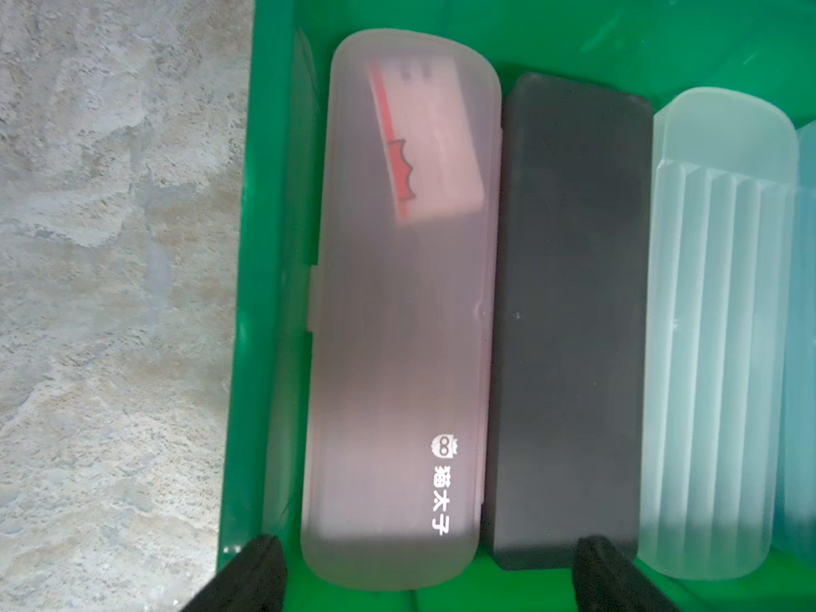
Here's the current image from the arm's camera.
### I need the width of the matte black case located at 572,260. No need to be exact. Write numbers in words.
three inches

